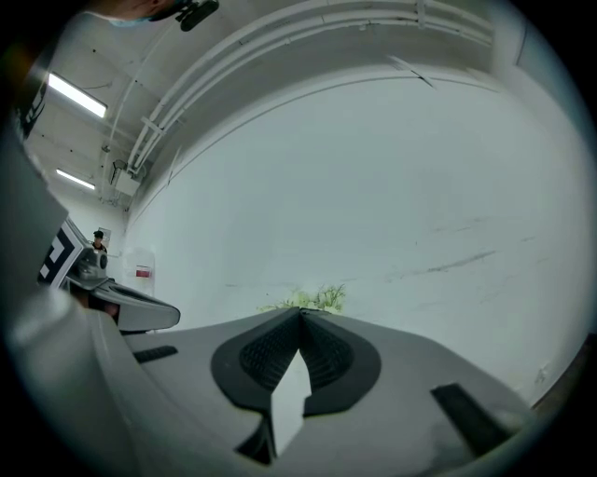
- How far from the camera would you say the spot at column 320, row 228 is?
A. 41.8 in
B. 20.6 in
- B
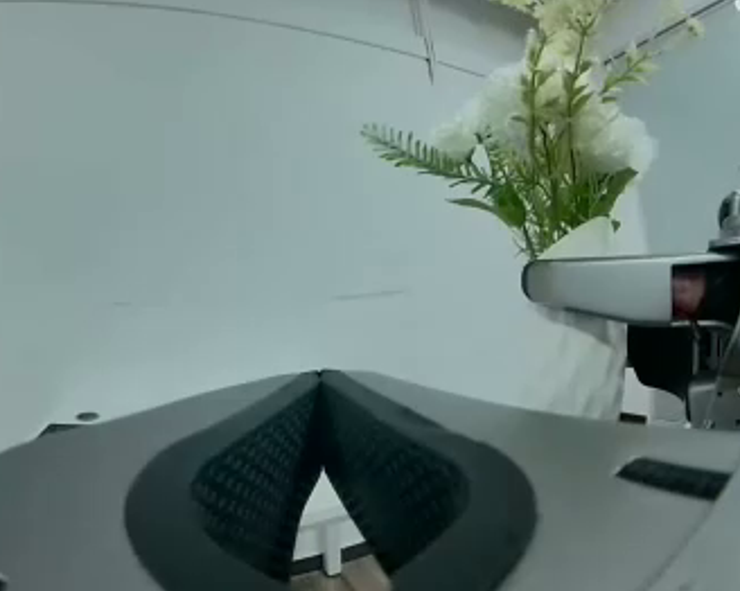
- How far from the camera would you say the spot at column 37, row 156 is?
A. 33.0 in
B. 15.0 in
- A
